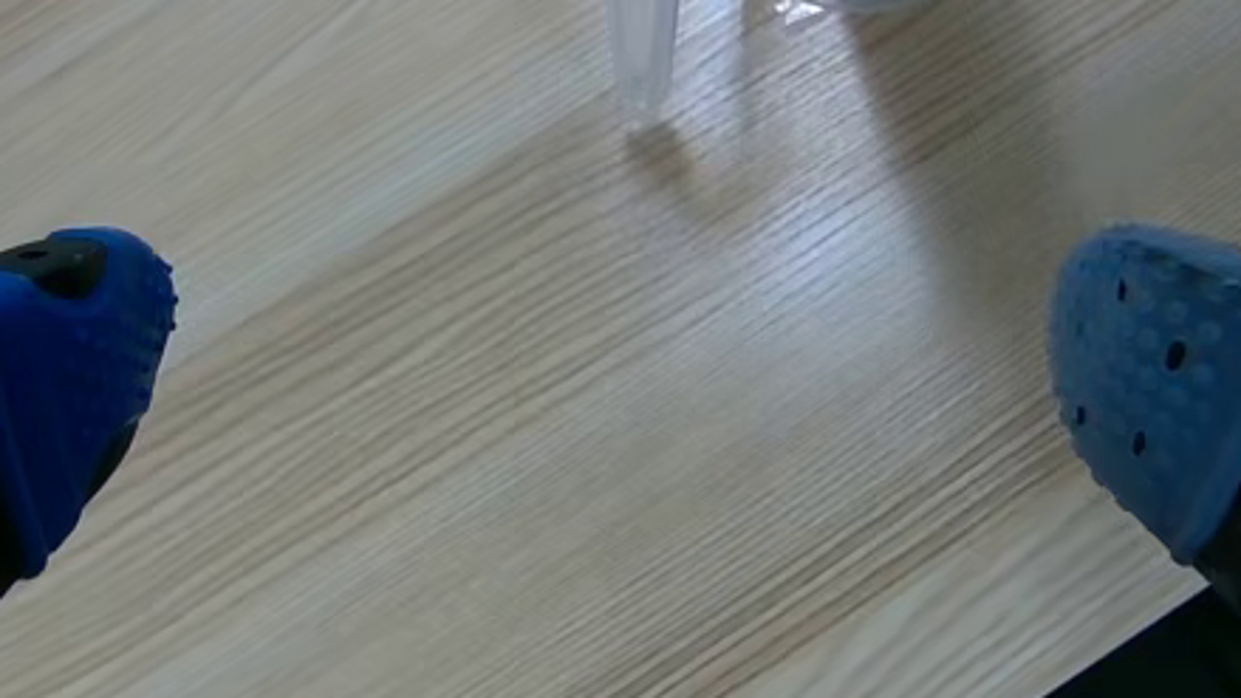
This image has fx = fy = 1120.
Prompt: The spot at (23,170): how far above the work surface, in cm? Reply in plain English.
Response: It's 0.0 cm up.

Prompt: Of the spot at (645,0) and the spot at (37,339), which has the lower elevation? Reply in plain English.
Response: It's the spot at (645,0).

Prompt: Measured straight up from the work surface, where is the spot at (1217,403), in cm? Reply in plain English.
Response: Its height is 19.4 cm.

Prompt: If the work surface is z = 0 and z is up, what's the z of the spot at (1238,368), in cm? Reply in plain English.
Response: Its height is 19.7 cm.

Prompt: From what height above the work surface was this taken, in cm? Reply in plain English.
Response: The camera is at 28.7 cm.

